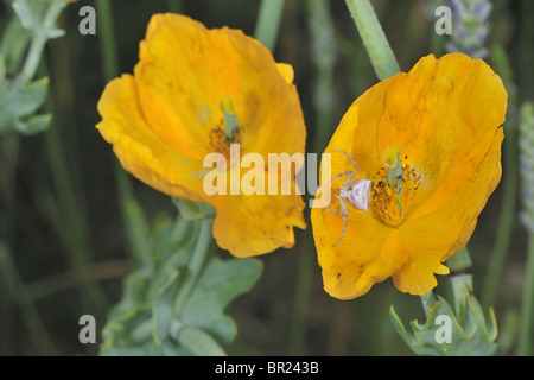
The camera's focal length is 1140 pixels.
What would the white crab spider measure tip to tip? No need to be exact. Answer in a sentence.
The true length of the white crab spider, not its pixel size, is 2cm.
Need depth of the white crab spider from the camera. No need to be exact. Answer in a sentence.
The camera depth at the white crab spider is 26cm.
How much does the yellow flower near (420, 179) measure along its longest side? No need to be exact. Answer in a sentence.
End to end, the yellow flower near (420, 179) spans about 6cm.
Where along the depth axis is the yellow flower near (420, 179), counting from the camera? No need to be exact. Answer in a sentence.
The depth of the yellow flower near (420, 179) is 28cm.
